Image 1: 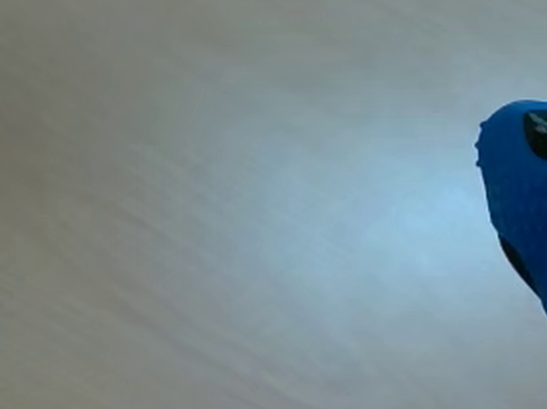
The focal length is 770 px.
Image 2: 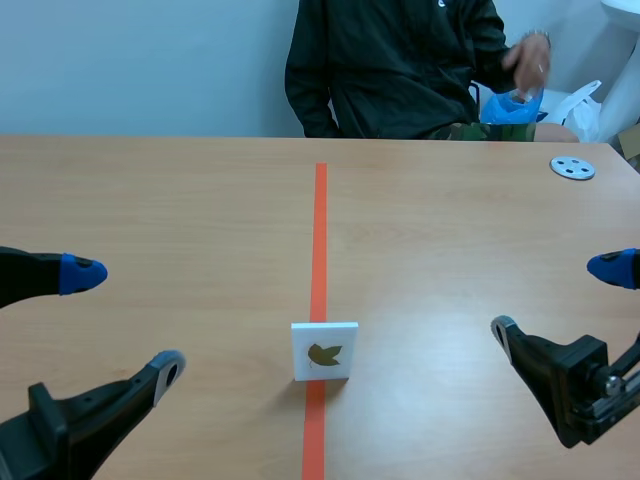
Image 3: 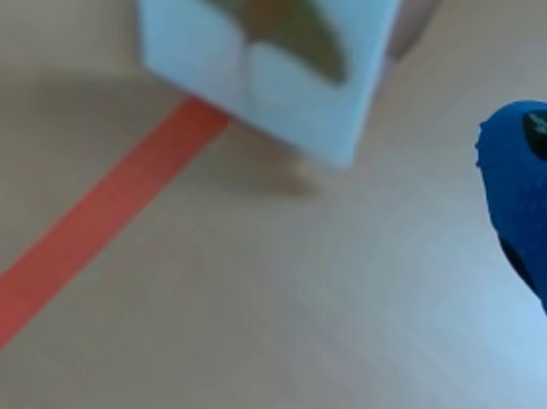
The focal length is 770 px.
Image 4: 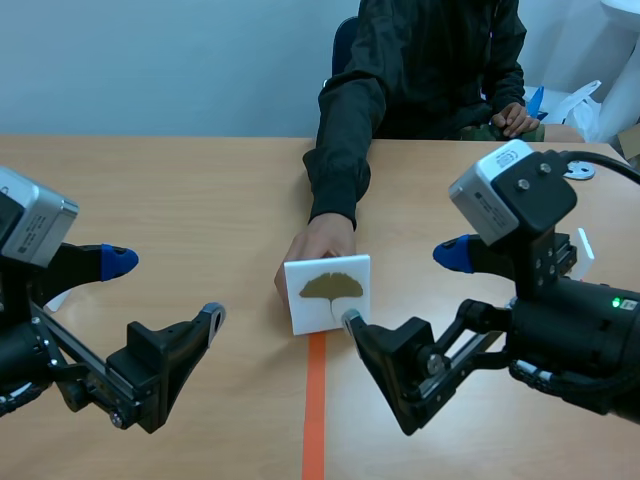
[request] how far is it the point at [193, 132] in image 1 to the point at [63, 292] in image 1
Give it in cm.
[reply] 7.9
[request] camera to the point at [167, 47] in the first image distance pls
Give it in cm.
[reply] 31.3
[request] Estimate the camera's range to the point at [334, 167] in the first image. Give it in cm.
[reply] 30.8
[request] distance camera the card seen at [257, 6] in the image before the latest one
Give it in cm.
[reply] 23.7
